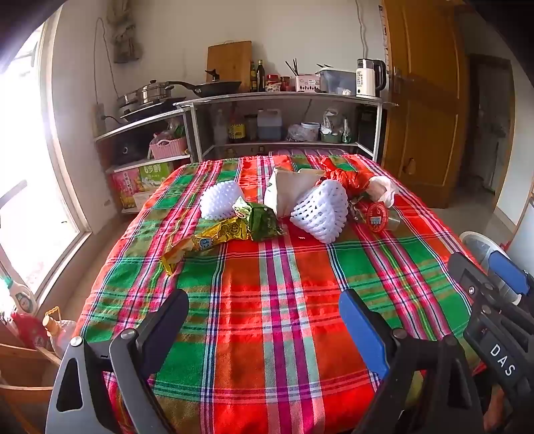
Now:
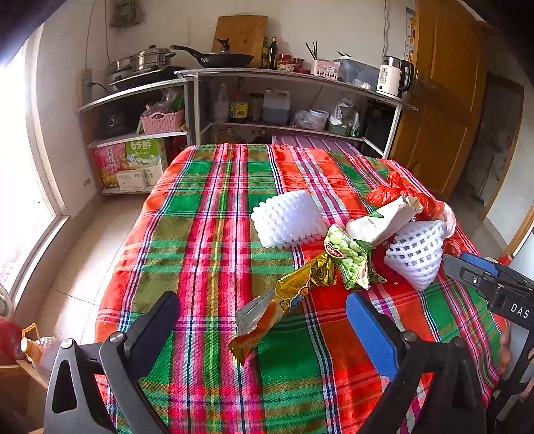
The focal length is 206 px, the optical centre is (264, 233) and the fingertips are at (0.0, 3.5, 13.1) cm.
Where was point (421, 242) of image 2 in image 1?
[312, 201]
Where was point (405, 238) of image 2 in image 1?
[303, 200]
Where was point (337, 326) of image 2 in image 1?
[237, 261]
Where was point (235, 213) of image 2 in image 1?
[197, 204]
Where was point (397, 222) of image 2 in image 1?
[287, 187]
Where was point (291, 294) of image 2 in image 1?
[204, 237]
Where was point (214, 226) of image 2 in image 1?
[182, 212]
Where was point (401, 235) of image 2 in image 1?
[301, 198]
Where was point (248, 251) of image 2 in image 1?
[196, 223]
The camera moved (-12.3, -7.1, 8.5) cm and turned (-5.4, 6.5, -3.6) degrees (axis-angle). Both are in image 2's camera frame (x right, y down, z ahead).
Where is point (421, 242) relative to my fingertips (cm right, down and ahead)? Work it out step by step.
In image 1: (312, 201)
Lens distortion: too large to triangulate
Depth by eye: about 16.0 cm
Right of the camera: about 15.5 cm
Down from the camera: about 0.9 cm
Offset = (right, down, depth) - fingertips = (15.5, 0.9, 16.0) - (0.0, 3.5, 13.1) = (15.5, -2.6, 2.9) cm
Between the fingers? no
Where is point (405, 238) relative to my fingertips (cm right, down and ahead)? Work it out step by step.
In image 1: (303, 200)
Lens distortion: too large to triangulate
Depth by eye: about 17.7 cm
Right of the camera: about 14.6 cm
Down from the camera: about 0.5 cm
Offset = (right, down, depth) - fingertips = (14.6, 0.5, 17.7) - (0.0, 3.5, 13.1) = (14.6, -3.0, 4.6) cm
Between the fingers? no
